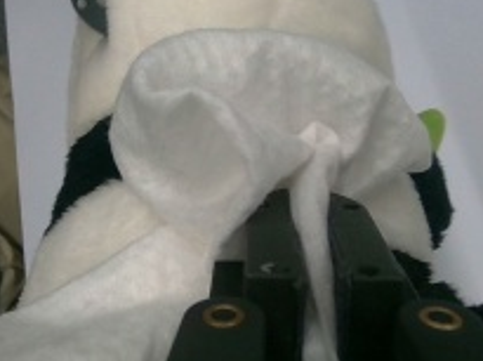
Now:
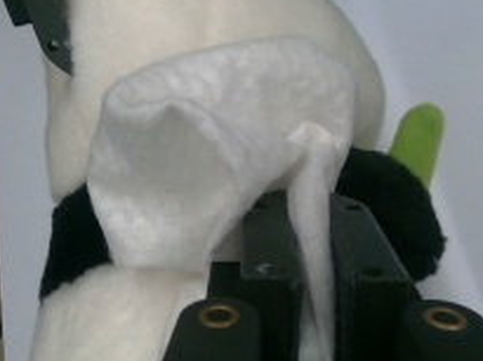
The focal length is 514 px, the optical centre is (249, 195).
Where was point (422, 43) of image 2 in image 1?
[444, 17]
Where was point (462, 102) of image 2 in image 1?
out of view
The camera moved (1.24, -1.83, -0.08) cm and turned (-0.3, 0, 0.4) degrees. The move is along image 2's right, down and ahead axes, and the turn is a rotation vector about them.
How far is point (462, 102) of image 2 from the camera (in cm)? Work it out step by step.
Same point in image 1: out of view, so can't triangulate
Depth by eye ≈ 28.9 cm
